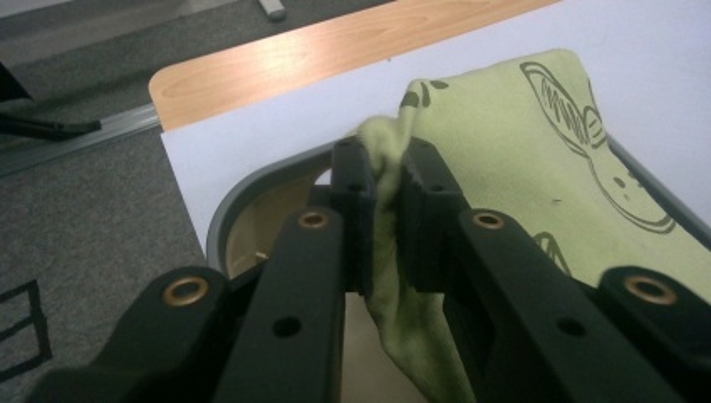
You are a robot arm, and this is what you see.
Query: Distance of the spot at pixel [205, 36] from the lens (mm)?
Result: It's about 1332 mm away.
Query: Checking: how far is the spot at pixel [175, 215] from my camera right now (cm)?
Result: It's 97.2 cm away.
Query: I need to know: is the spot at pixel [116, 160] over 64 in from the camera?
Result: no
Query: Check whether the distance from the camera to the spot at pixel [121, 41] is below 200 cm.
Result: yes
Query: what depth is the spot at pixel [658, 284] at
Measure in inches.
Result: Close to 2.6 in.
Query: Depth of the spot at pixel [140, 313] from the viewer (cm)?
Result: 6.0 cm.
